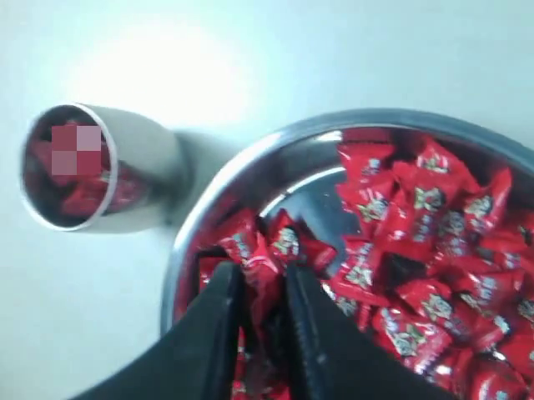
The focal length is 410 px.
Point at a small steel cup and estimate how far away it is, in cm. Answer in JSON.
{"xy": [142, 146], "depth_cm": 22.2}
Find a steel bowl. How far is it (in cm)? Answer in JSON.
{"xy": [292, 171], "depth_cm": 23.0}
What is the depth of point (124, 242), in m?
0.29
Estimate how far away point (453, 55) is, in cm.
21.2
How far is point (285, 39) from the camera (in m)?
0.24
